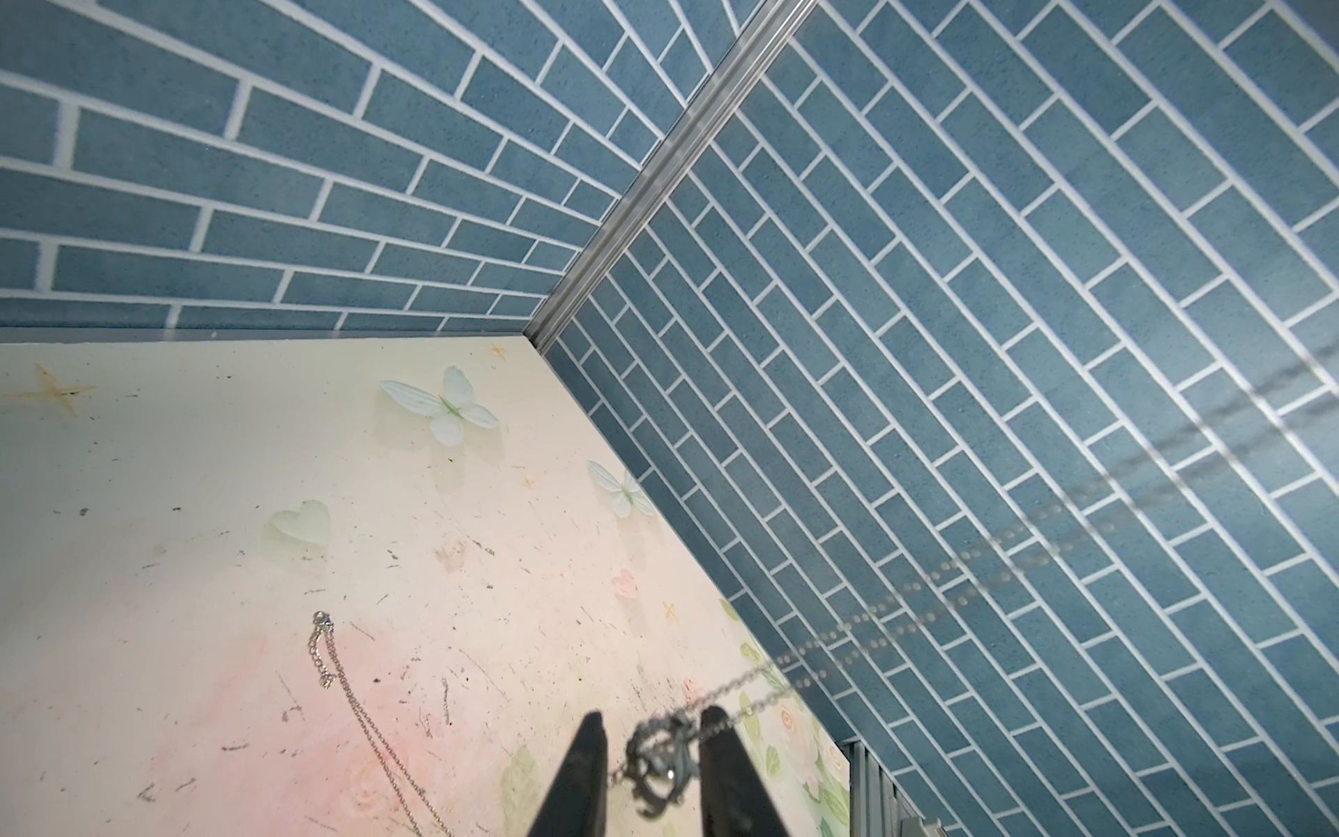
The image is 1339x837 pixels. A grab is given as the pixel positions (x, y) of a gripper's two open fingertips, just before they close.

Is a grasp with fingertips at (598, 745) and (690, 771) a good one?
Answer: Yes

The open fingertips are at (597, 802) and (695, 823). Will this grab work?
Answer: No

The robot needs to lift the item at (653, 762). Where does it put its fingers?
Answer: [[633, 711], [668, 826]]

